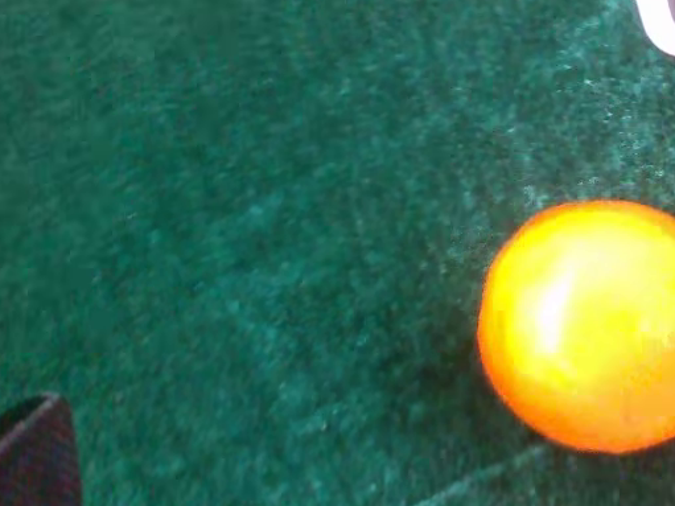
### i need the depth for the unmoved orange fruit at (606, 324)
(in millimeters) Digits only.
220

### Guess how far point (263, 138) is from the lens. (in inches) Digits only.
10.5

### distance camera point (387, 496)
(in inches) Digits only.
11.0

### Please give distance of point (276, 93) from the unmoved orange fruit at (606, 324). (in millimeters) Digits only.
128

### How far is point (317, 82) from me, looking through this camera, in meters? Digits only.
0.267

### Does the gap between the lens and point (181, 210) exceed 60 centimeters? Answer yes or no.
No

